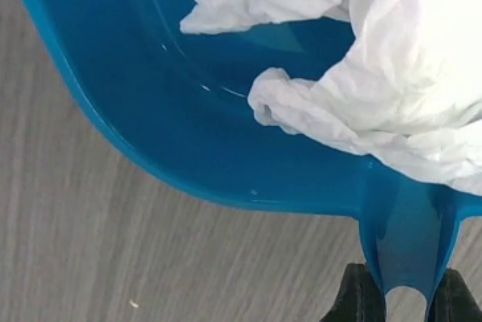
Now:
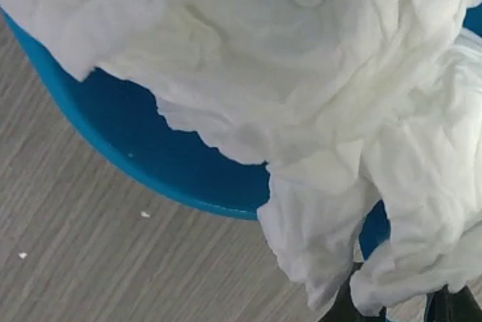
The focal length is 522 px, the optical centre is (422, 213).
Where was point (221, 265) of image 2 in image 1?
[42, 225]
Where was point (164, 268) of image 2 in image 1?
out of view
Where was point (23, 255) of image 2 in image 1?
out of view
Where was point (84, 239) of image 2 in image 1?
out of view
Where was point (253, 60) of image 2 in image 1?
out of view
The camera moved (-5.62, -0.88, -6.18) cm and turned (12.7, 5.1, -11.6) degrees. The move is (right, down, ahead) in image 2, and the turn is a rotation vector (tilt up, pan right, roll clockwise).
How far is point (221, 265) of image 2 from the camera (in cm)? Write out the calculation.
In image 1: (42, 225)
Lens distortion: too large to triangulate
Depth ≈ 21.6 cm
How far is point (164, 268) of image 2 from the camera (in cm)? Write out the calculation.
In image 1: out of view, so can't triangulate
Depth ≈ 21.5 cm
